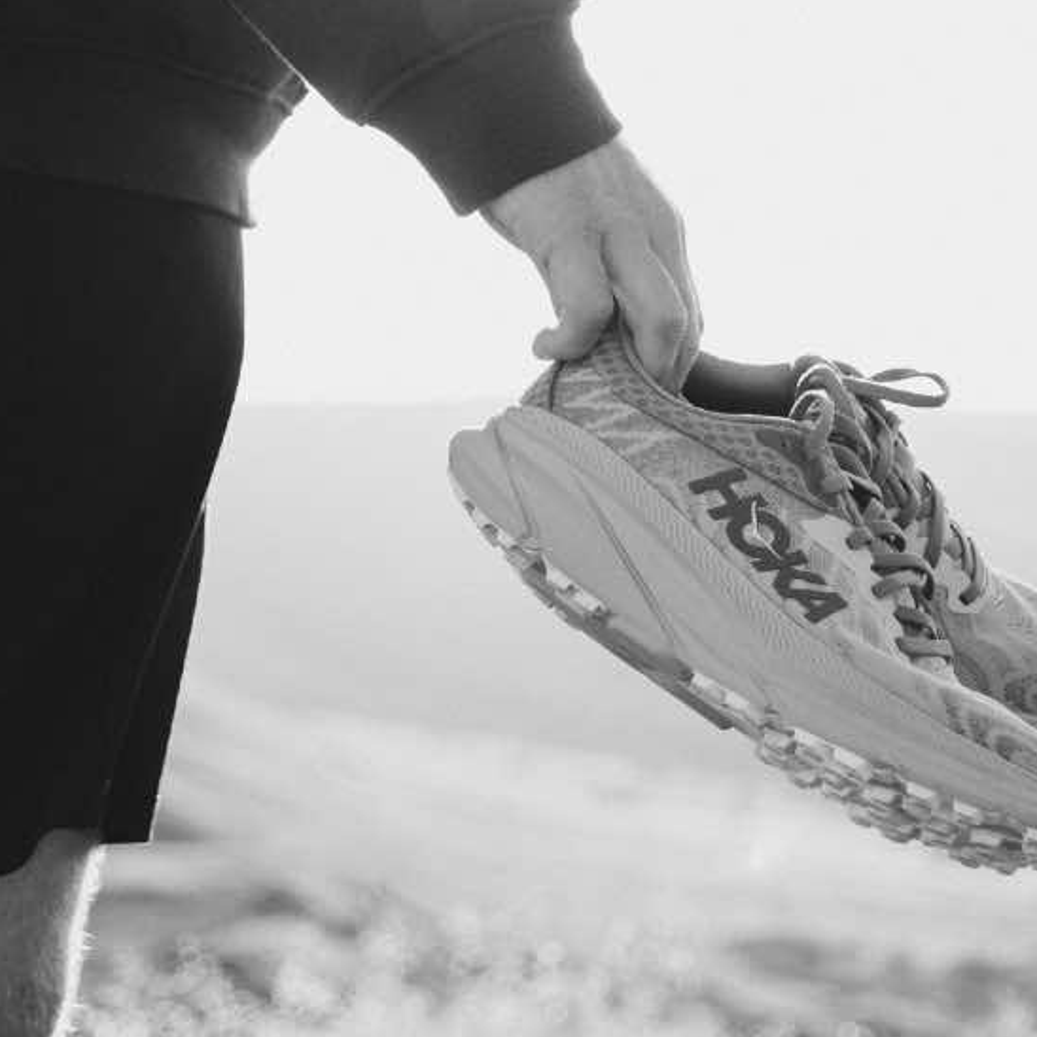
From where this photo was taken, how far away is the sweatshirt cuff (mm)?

977

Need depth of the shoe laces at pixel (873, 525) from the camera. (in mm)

1135

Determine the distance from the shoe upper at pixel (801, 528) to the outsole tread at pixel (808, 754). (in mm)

100

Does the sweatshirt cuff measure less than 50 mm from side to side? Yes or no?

no

